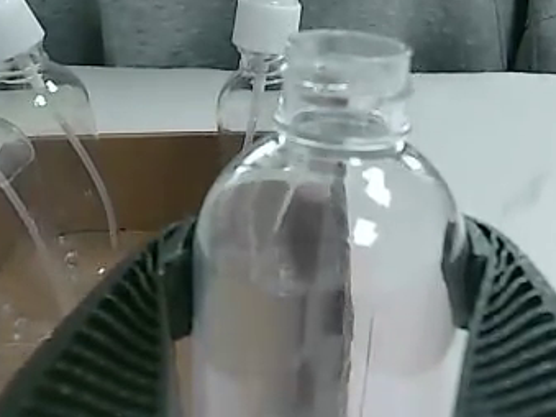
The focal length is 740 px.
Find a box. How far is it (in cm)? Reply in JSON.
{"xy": [158, 176], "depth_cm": 34.5}
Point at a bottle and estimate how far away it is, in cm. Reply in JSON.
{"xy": [330, 230], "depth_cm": 11.6}
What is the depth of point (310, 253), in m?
0.116
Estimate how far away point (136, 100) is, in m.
0.499
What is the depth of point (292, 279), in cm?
11.7
